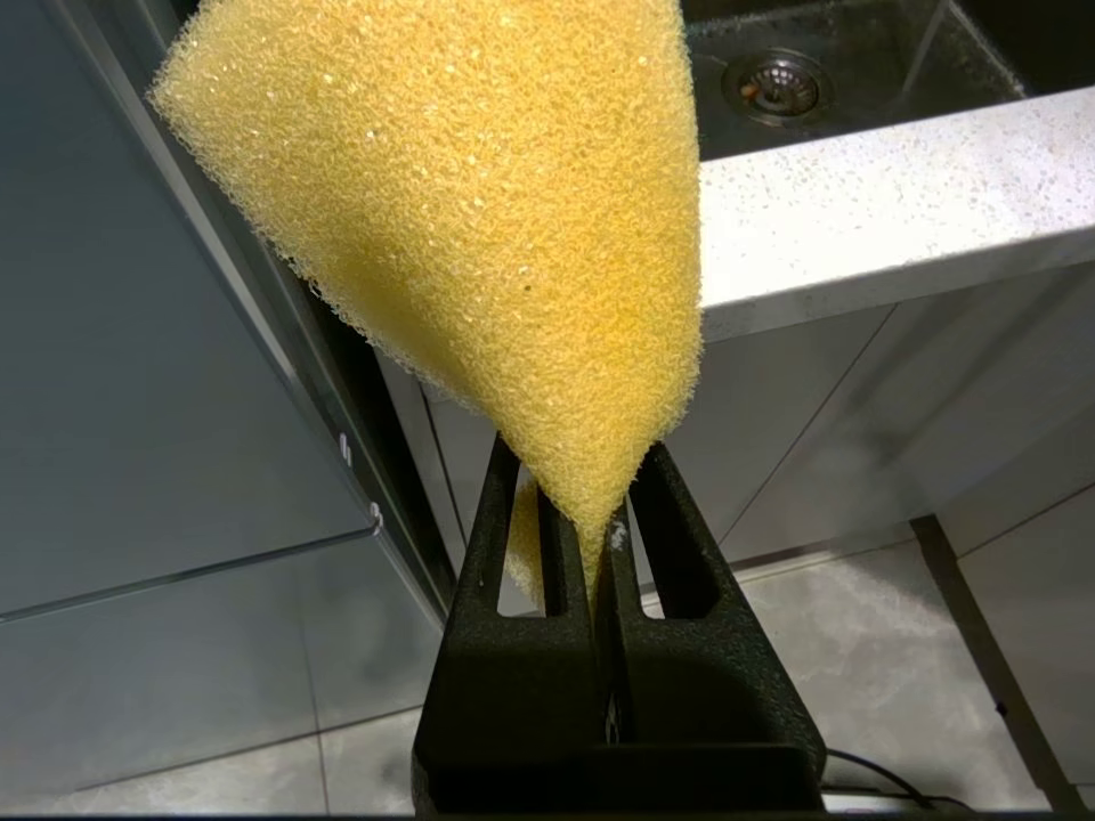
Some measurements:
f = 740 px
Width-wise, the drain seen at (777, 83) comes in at 0.110 m.
